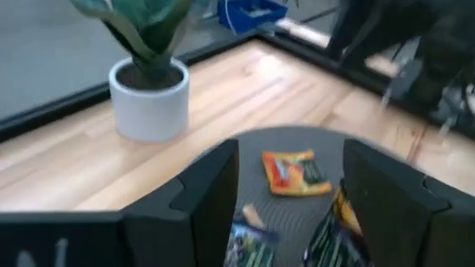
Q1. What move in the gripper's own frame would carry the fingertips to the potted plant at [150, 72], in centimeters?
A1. Left by 14.7 cm; down by 3.3 cm; forward by 25.0 cm.

